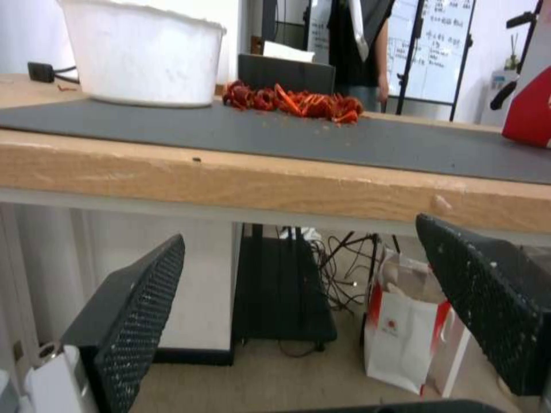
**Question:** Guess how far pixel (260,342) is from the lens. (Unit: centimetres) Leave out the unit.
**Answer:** 115.4

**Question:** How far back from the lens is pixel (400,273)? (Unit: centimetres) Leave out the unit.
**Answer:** 111.5

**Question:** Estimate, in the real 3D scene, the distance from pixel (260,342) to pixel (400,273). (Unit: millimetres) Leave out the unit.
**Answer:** 607

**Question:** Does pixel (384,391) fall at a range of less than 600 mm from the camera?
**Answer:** no

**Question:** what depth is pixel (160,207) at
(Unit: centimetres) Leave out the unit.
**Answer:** 18.9

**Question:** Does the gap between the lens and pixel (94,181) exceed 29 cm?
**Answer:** no

